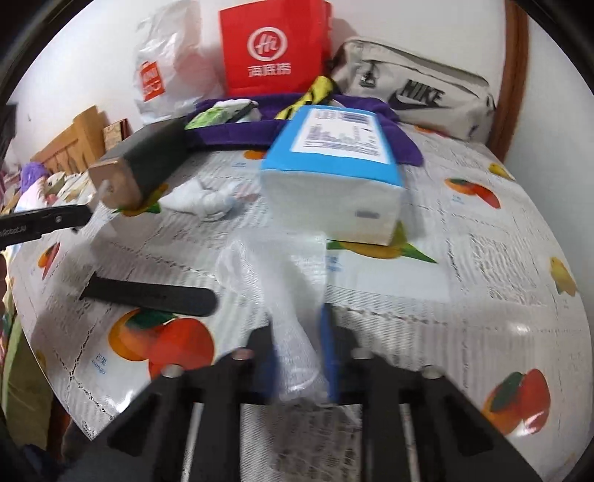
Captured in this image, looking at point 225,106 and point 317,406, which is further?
point 225,106

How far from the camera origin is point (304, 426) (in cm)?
8.6

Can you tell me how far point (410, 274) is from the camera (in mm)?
141

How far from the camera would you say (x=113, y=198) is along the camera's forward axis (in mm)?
192

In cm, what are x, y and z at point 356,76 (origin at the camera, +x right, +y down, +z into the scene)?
(11.1, -35.7, 35.4)

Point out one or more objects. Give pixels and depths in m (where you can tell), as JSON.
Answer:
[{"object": "clear crinkled plastic bag", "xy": [282, 282]}, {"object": "black strap", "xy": [149, 297], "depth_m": 0.131}, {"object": "blue tissue pack", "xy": [334, 178], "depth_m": 0.124}]

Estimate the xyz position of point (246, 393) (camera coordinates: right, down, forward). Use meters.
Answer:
(-0.018, 0.047, 0.064)

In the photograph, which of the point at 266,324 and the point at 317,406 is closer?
the point at 317,406

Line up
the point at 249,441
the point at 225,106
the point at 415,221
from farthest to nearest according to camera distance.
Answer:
the point at 225,106
the point at 415,221
the point at 249,441

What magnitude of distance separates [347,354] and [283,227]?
0.342ft

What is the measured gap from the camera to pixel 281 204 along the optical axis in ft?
0.478

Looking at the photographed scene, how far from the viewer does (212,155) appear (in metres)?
0.267

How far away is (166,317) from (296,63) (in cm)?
49.1

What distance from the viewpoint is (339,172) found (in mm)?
124

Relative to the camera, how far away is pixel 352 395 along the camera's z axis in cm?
6.3

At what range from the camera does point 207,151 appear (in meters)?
0.276

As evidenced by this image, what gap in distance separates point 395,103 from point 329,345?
0.456 meters

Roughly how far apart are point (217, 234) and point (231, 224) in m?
0.015
